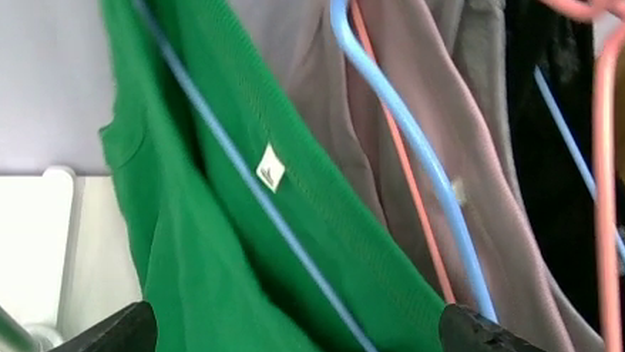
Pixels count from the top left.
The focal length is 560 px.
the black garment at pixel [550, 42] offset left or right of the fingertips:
right: 11.9 cm
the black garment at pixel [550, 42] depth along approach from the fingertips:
17.2 cm
